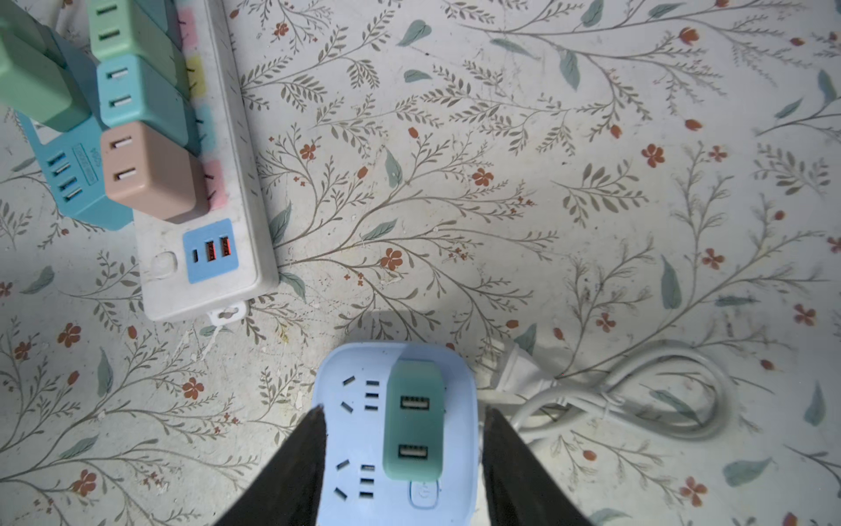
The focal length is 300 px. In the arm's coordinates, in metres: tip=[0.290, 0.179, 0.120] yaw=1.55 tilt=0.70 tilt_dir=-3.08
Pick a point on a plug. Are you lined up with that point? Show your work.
Plug: at (411, 418)
Spot straight below the gripper: (407, 397)
Error right in the picture ≈ 0.002 m
Error up in the picture ≈ -0.008 m
Picture right, in the arm's axes = (cos(yaw), sin(yaw)) = (cos(1.55), sin(1.55)) = (0.021, 1.000)
Picture up, in the arm's axes = (-sin(yaw), cos(yaw)) = (-1.000, 0.021)
Move = error right * picture right + error up * picture up = 0.002 * (0.021, 1.000) + (-0.008) * (-1.000, 0.021) = (0.008, 0.002) m
New position = tip + move = (0.290, 0.179) + (0.008, 0.002) = (0.298, 0.181) m
Distance to move = sqrt(0.008^2 + 0.002^2) = 0.008 m
Lined up (within 0.02 m)? 0.008 < 0.02, so yes
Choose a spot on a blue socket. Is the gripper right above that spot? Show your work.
Blue socket: at (355, 437)
Spot straight below the gripper: (407, 397)
Error right in the picture ≈ -0.032 m
Error up in the picture ≈ -0.028 m
Picture right, in the arm's axes = (cos(yaw), sin(yaw)) = (cos(1.55), sin(1.55)) = (0.021, 1.000)
Picture up, in the arm's axes = (-sin(yaw), cos(yaw)) = (-1.000, 0.021)
Move = error right * picture right + error up * picture up = -0.032 * (0.021, 1.000) + (-0.028) * (-1.000, 0.021) = (0.027, -0.033) m
New position = tip + move = (0.290, 0.179) + (0.027, -0.033) = (0.317, 0.146) m
Distance to move = sqrt(0.027^2 + (-0.033)^2) = 0.043 m
Lined up (within 0.02 m)? 0.043 >= 0.02, so no
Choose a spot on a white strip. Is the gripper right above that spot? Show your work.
White strip: at (205, 291)
Spot straight below the gripper: (407, 397)
Error right in the picture ≈ -0.130 m
Error up in the picture ≈ 0.050 m
Picture right, in the arm's axes = (cos(yaw), sin(yaw)) = (cos(1.55), sin(1.55)) = (0.021, 1.000)
Picture up, in the arm's axes = (-sin(yaw), cos(yaw)) = (-1.000, 0.021)
Move = error right * picture right + error up * picture up = -0.130 * (0.021, 1.000) + 0.050 * (-1.000, 0.021) = (-0.053, -0.129) m
New position = tip + move = (0.290, 0.179) + (-0.053, -0.129) = (0.237, 0.050) m
Distance to move = sqrt((-0.053)^2 + (-0.129)^2) = 0.139 m
Lined up (within 0.02 m)? 0.139 >= 0.02, so no
